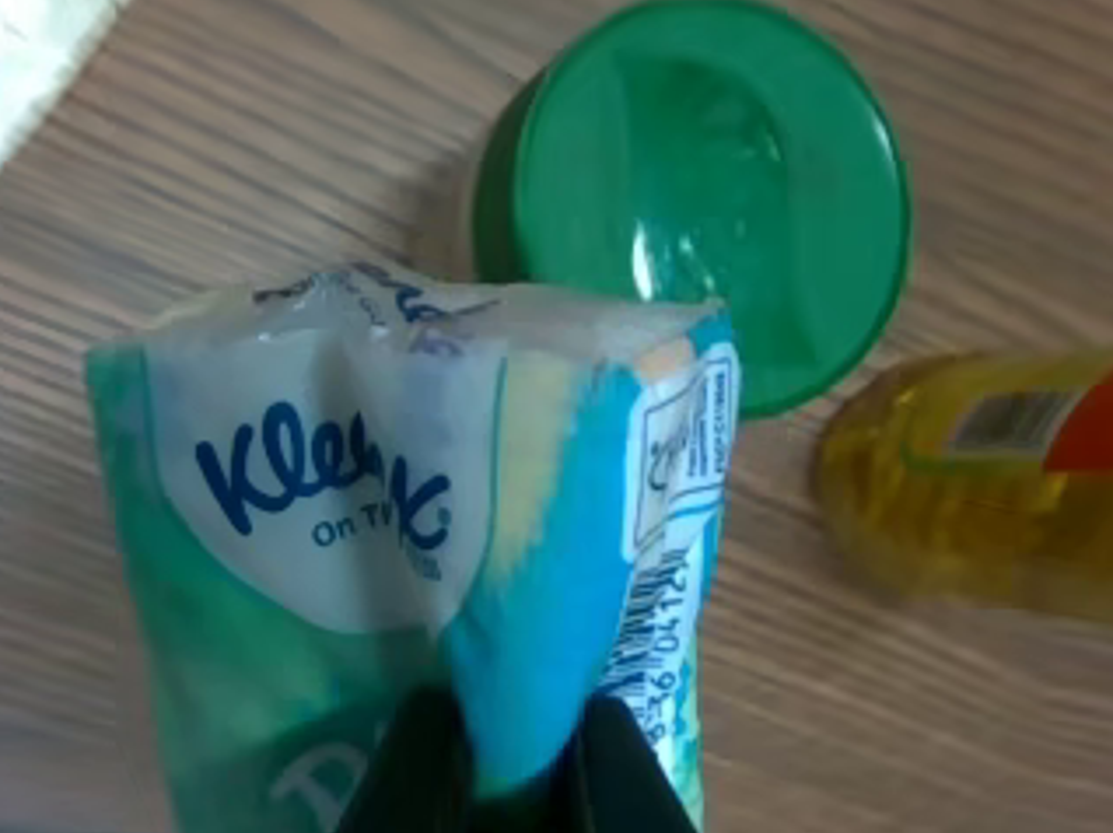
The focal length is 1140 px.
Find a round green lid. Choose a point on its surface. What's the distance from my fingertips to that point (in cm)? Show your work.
Where the fingertips would meet: at (551, 755), depth ≈ 9.5 cm
Round green lid: at (691, 180), depth ≈ 16.9 cm
Forward = object depth - fingertip depth = 16.9 - 9.5 = 7.4 cm
Right of the fingertips ≈ 2.1 cm
Down from the fingertips ≈ -5.8 cm
Straight-line distance = √(forward² + right² + down²) = √(7.4² + 2.1² + (-5.8)²) = 9.6 cm
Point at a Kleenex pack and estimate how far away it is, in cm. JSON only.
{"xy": [418, 453], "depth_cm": 8.4}
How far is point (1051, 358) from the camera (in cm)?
21.6
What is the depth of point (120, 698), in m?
0.216
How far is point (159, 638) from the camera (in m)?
0.099
